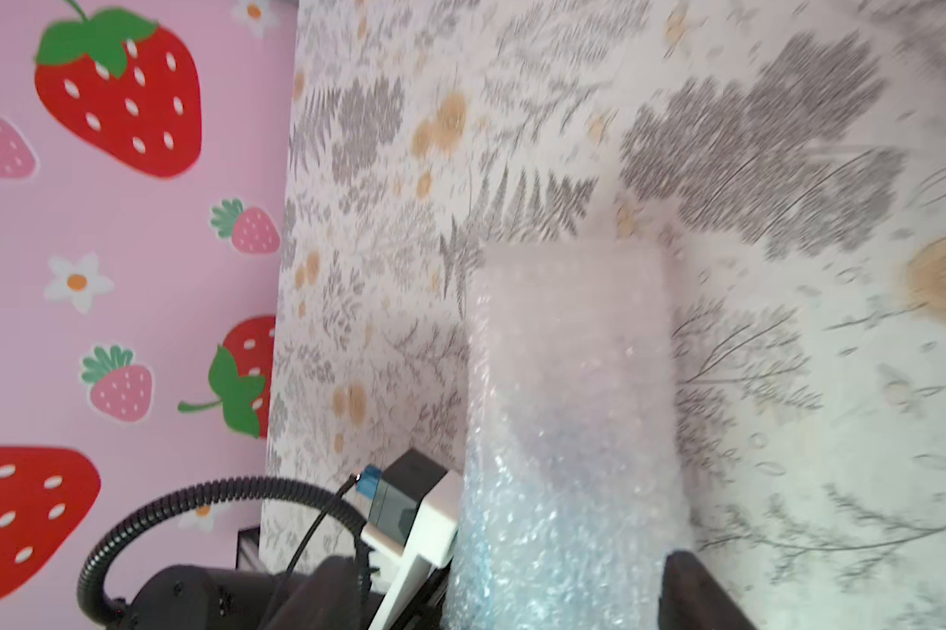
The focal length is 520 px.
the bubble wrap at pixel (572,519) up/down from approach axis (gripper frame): 72 mm down
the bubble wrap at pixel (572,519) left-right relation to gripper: right
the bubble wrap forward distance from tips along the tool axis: 79 mm
